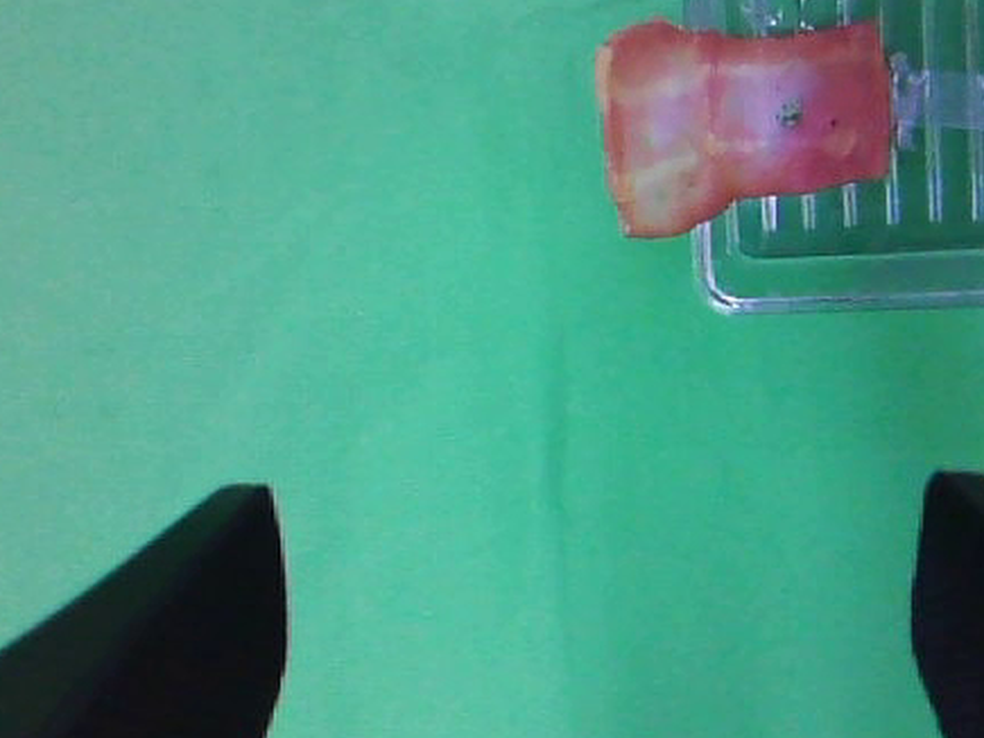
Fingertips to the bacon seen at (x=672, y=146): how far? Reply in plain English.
Distance from the fingertips to the bacon seen at (x=672, y=146): 13.0 cm.
